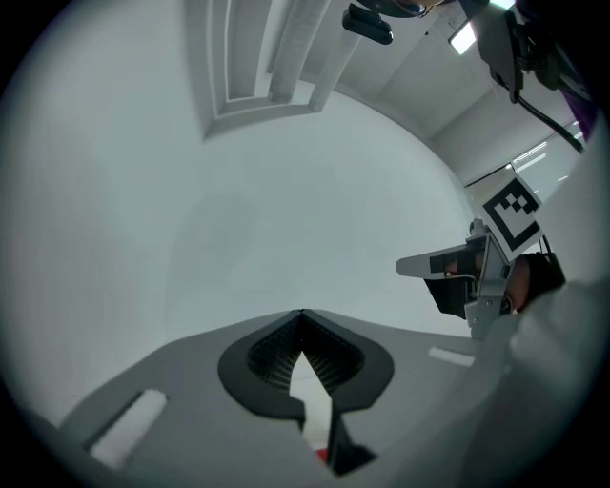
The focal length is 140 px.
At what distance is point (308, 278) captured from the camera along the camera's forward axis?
1.401 ft

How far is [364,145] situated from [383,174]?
22.4 centimetres

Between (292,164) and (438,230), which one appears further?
(438,230)

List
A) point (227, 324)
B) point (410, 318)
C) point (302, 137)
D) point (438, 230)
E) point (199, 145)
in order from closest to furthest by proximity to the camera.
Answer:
point (227, 324)
point (199, 145)
point (410, 318)
point (302, 137)
point (438, 230)

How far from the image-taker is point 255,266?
0.39 metres

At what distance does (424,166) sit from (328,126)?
102.0 centimetres

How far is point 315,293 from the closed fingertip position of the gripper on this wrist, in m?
0.33

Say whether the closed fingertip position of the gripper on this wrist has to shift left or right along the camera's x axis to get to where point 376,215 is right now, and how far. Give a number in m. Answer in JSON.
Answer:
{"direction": "right", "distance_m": 0.302}

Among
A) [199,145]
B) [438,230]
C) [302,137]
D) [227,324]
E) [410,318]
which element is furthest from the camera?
[438,230]

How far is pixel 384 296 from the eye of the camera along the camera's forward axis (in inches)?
19.02

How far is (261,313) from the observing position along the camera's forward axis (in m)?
0.37

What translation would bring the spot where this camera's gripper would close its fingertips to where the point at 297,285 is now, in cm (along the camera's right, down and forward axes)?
(-3.0, 7.5, 30.4)

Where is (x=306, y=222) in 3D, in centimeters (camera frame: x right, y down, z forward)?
(0.3, -6.5, 47.0)

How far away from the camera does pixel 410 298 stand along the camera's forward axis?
516 millimetres

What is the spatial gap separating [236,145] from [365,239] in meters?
0.62

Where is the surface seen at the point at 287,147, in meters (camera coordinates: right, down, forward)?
(-0.075, -0.398, 0.535)

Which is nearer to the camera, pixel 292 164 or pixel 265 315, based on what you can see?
pixel 265 315

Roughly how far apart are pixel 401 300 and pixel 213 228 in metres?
0.73

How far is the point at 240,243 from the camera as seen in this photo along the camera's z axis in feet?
1.29

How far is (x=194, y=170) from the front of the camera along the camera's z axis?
0.40m

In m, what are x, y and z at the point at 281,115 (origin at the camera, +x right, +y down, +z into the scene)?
(-0.121, -0.645, 0.588)

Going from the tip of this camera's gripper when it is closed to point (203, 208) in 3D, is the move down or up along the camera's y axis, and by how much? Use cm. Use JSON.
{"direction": "up", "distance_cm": 15.7}

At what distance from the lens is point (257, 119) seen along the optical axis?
0.53 m

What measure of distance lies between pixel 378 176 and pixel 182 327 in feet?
3.29

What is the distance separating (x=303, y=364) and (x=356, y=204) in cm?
60.8

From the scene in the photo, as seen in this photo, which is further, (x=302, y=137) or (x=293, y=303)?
(x=302, y=137)

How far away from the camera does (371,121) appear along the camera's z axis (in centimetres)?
89.5
